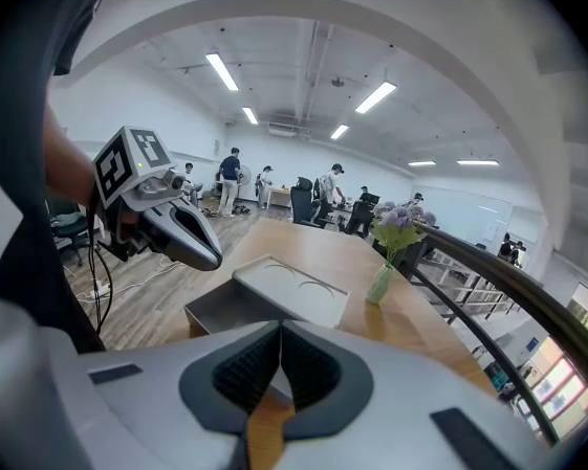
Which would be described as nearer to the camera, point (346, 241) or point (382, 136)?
point (346, 241)

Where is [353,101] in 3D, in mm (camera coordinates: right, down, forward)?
(1551, -3351, 3210)

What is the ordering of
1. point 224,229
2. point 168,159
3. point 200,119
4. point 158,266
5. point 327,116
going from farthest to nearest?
point 327,116
point 200,119
point 224,229
point 158,266
point 168,159

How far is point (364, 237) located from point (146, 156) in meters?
3.148

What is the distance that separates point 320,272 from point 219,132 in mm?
6129

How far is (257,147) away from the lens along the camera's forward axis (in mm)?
5288

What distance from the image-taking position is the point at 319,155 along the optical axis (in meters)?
5.394

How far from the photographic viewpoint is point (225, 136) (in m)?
5.164

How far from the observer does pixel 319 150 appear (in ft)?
17.539

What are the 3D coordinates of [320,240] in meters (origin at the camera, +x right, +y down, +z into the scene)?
(0.158, 0.031, 0.945)

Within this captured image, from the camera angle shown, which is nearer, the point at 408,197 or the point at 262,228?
the point at 262,228

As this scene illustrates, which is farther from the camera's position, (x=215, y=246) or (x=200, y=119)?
(x=200, y=119)

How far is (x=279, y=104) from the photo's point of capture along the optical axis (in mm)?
3876

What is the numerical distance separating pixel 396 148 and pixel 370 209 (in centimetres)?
438.7

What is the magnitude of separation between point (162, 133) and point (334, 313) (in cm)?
431.2

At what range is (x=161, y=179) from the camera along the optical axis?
0.501ft

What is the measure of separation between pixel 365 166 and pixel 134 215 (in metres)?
6.565

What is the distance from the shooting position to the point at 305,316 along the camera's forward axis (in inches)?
10.50

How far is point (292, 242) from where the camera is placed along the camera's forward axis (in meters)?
0.816

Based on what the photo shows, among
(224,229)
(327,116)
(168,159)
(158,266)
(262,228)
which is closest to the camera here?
(168,159)

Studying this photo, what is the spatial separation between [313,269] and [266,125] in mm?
6197

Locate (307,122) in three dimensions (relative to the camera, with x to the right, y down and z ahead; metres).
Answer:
(0.517, -3.805, 4.771)

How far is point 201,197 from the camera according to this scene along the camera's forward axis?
15.177 ft
